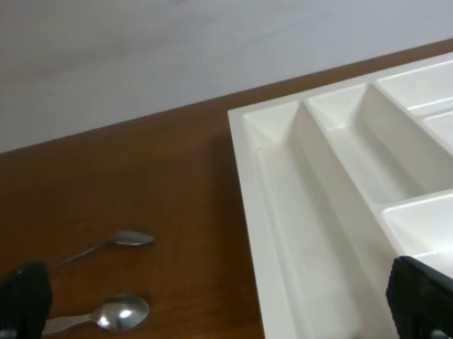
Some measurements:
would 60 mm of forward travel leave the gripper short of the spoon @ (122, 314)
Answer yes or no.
Yes.
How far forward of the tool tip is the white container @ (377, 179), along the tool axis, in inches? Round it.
9
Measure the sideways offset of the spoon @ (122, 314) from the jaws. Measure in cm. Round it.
8 to the left
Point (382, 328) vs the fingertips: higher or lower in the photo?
Lower.
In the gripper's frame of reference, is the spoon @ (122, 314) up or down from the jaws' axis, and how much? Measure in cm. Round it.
17 down
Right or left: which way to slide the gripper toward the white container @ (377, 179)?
right
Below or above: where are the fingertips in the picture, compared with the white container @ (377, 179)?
Below.
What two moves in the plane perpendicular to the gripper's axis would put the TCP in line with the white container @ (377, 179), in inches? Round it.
6 to the right, 4 down
